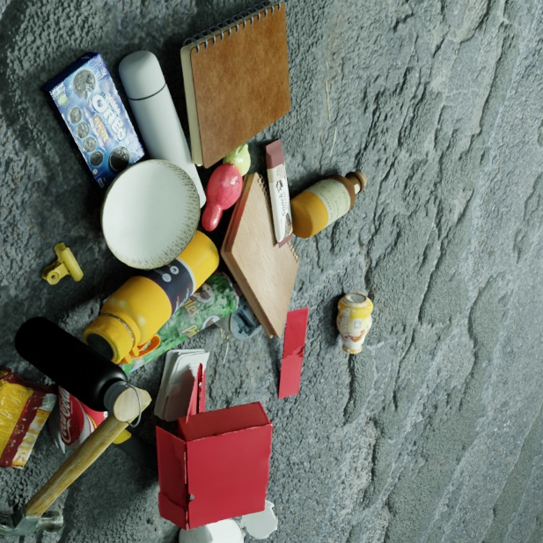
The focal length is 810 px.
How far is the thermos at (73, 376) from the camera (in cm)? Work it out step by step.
Edge pixels: (18, 329), (141, 412)
True size parallel to the image plane ≈ 18.1 cm
Apparent size = √((141 − 18)² + (412 − 329)²) = 148 px
Depth = focal length × true size ÷ apparent size = 810 × 18.1 ÷ 148 = 99.1 cm
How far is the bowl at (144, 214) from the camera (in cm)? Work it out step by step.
Edge pixels: (151, 159), (151, 270)
True size parallel to the image plane ≈ 14.5 cm
Apparent size = 270 − 159 = 111 px
Depth = focal length × true size ÷ apparent size = 810 × 14.5 ÷ 111 = 105.8 cm
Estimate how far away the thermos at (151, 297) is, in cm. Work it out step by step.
Edge pixels: (204, 233), (102, 355)
True size parallel to the image plane ≈ 21.4 cm
Apparent size = √((204 − 102)² + (355 − 233)²) = 159 px
Depth = focal length × true size ÷ apparent size = 810 × 21.4 ÷ 159 = 109.0 cm
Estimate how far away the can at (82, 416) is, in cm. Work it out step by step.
Edge pixels: (63, 388), (63, 452)
True size parallel to the image plane ≈ 8.6 cm
Apparent size = 452 − 388 = 64 px
Depth = focal length × true size ÷ apparent size = 810 × 8.6 ÷ 64 = 108.8 cm
